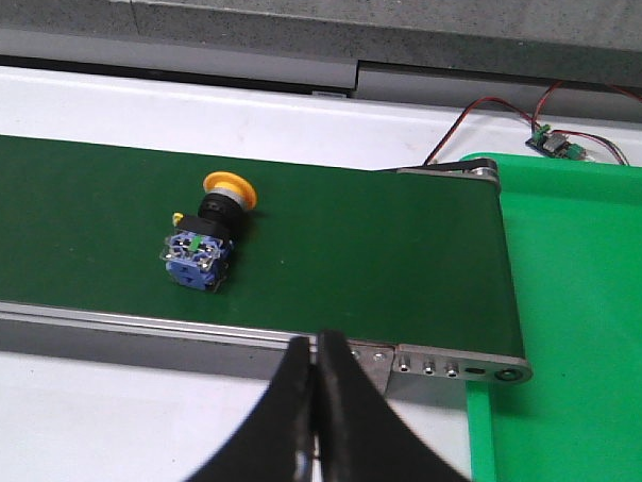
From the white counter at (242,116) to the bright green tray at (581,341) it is 37.0 cm.
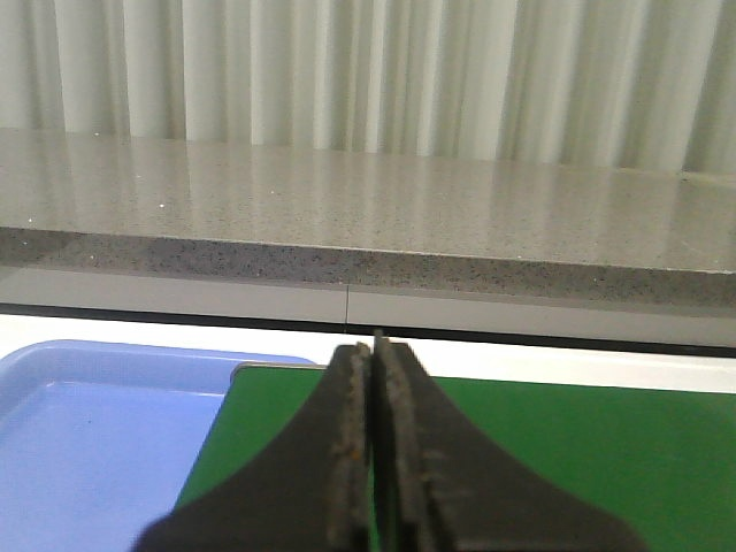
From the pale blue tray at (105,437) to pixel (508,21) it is 90.1 cm.
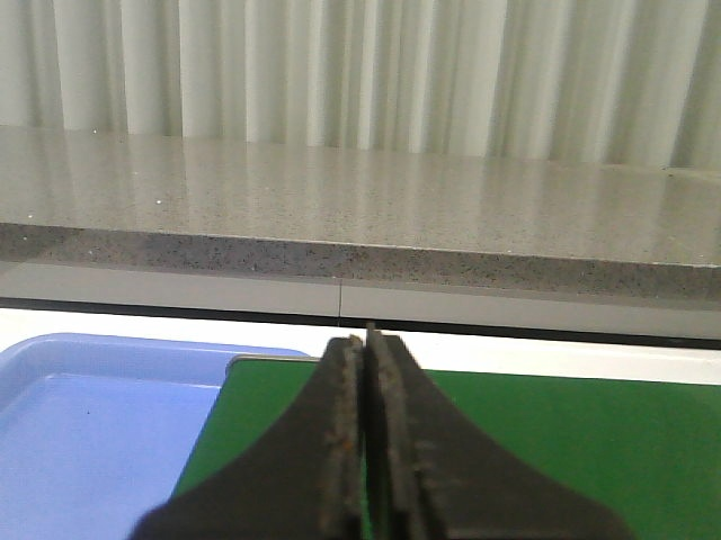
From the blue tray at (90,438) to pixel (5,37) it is 94.4 cm.
